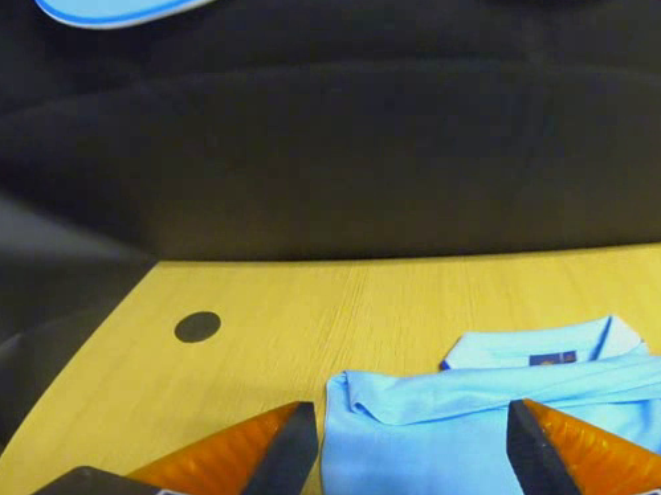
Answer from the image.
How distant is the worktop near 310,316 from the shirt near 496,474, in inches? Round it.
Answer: approximately 10 in
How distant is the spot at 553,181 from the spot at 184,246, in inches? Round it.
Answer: approximately 17 in
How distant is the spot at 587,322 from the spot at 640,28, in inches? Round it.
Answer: approximately 12 in
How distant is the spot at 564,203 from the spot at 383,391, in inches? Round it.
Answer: approximately 11 in
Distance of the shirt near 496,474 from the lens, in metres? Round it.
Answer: approximately 0.24 m
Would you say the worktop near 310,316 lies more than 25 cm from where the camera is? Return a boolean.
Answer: true
